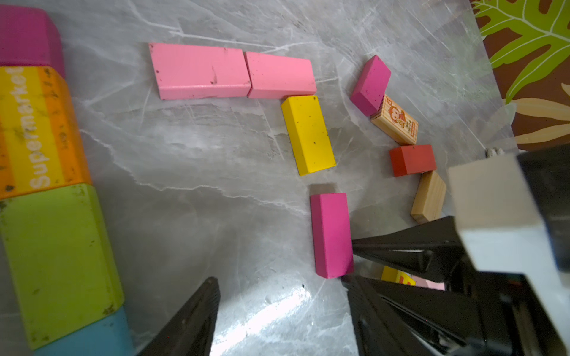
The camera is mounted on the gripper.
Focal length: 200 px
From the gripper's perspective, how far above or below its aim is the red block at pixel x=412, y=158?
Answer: Up by 0.4 cm.
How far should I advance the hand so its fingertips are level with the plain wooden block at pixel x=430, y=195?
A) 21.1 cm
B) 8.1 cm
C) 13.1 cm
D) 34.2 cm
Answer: C
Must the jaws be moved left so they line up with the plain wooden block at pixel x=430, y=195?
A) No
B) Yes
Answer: A
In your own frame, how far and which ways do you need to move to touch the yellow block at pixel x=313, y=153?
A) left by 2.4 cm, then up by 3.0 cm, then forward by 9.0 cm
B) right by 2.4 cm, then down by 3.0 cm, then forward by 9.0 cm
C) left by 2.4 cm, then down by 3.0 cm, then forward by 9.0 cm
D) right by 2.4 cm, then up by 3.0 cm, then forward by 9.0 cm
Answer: D
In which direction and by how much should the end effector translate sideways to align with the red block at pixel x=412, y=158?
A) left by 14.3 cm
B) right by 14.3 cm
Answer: B
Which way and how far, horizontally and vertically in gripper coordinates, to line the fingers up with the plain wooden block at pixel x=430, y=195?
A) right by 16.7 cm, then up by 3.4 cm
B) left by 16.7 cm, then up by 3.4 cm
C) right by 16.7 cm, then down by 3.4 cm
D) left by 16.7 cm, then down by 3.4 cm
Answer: C
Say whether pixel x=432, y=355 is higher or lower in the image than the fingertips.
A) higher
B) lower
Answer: B
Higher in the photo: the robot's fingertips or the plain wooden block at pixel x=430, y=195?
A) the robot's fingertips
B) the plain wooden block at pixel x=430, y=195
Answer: B
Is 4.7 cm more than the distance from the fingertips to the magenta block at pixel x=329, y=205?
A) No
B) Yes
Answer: A
